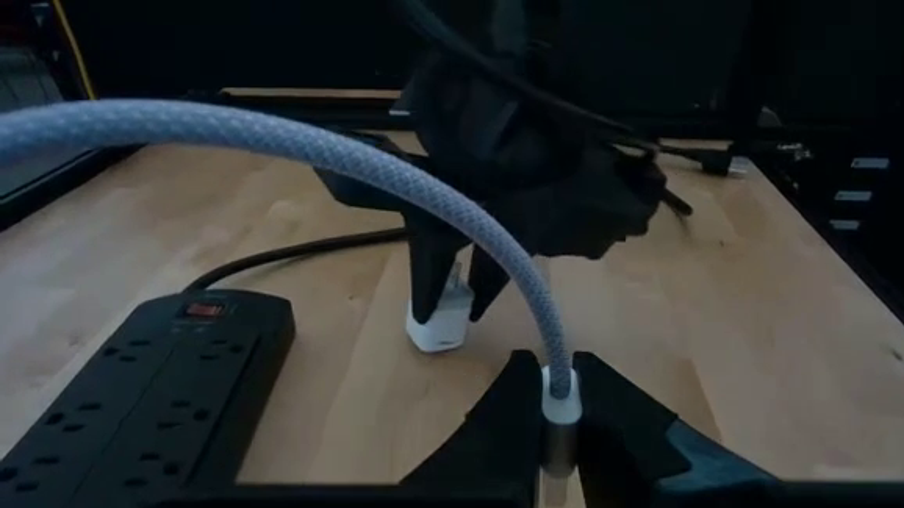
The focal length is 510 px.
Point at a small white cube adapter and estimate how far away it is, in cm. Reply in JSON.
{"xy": [441, 318], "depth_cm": 30.4}
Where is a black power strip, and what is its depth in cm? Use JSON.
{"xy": [141, 408], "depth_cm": 23.9}
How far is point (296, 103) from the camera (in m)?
0.683
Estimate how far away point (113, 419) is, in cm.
23.4
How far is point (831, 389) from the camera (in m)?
0.304
